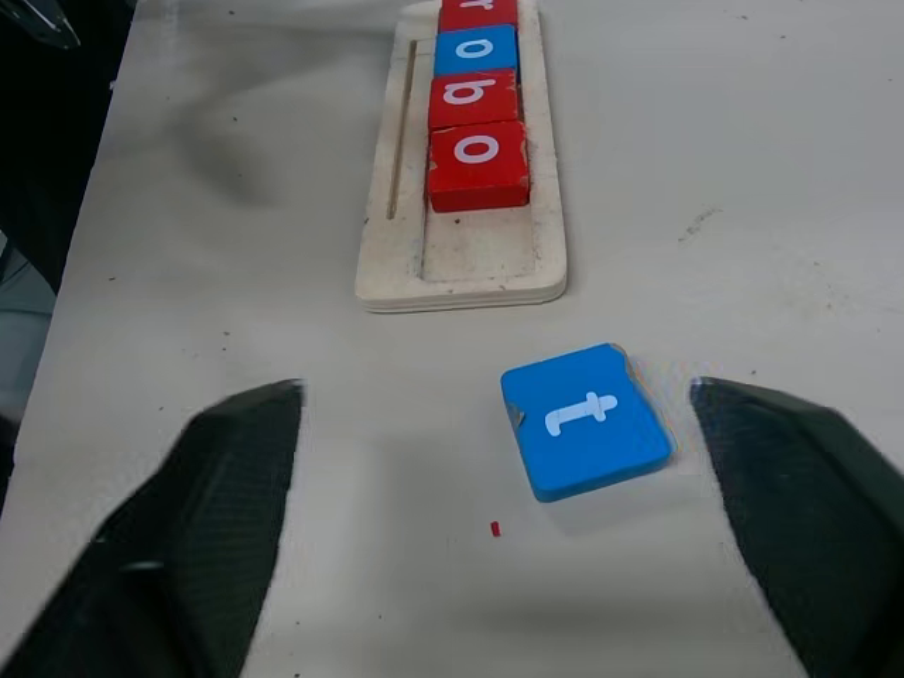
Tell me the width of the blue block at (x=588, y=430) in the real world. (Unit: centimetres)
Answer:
3.1 centimetres
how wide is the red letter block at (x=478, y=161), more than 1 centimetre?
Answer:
Yep
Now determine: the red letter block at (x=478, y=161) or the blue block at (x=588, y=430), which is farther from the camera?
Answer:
The red letter block
